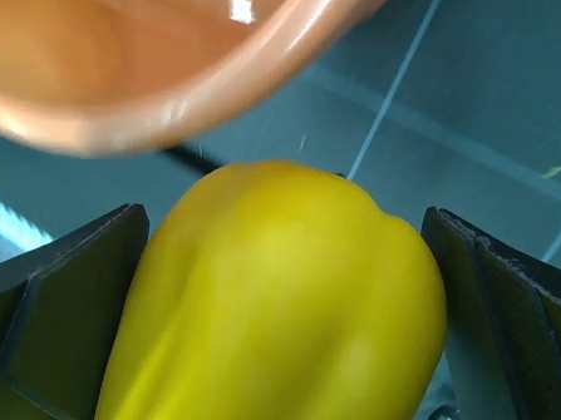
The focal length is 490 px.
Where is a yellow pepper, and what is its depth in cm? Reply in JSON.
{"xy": [281, 337], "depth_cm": 9.2}
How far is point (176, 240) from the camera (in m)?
0.11
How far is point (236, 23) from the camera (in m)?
0.25
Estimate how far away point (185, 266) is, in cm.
10.4
